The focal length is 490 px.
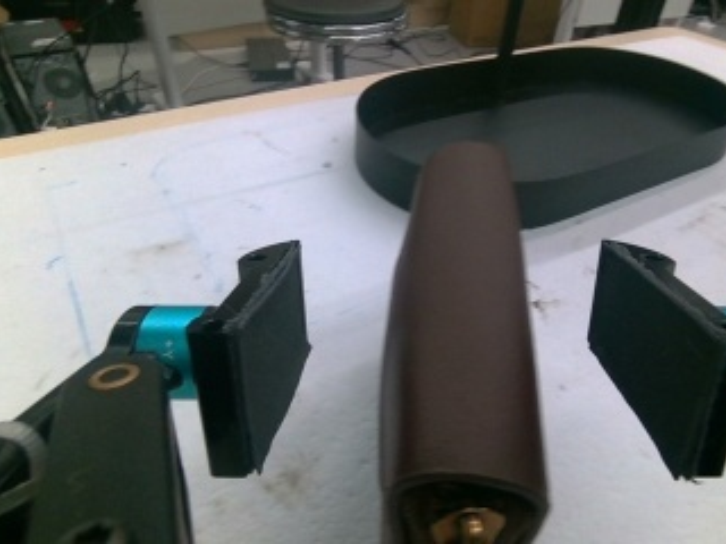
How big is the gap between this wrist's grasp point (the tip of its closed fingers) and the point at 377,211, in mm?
162

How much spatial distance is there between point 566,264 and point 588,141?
0.146 meters

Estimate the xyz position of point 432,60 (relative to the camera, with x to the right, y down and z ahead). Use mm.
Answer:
(340, -1034, 2373)

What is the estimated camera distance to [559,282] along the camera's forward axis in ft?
0.747

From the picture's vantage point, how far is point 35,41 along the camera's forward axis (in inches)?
53.69

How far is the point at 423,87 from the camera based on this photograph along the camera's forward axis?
1.133 ft

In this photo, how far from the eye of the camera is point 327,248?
0.245 m

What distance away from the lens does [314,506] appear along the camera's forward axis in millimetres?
152

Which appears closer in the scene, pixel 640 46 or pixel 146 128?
pixel 146 128

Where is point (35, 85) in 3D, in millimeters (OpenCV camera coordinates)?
(-849, -488, 1353)

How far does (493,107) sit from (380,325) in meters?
0.239

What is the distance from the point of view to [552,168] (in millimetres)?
306

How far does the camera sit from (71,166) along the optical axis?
30.1 centimetres

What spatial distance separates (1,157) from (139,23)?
229.2 cm

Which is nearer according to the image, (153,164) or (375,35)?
(153,164)

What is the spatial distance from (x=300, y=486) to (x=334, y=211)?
0.492ft

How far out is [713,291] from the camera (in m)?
0.222

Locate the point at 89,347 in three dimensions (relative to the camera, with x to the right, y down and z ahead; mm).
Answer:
(-105, 29, 199)

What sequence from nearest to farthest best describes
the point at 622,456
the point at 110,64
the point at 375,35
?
the point at 622,456
the point at 375,35
the point at 110,64

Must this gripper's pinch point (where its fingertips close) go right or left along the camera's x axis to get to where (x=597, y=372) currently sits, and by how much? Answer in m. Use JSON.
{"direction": "right", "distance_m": 0.074}

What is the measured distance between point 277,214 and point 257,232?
0.058 ft

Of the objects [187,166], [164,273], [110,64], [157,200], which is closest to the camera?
[164,273]

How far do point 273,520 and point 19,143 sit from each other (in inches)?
11.81

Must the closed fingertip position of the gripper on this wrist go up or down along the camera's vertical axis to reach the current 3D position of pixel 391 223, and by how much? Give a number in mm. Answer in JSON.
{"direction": "up", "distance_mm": 33}

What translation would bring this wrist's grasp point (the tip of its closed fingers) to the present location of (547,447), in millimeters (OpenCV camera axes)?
(44, 53, 52)

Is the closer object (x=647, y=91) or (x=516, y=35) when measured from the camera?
(x=516, y=35)

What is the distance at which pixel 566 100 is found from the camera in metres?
0.389
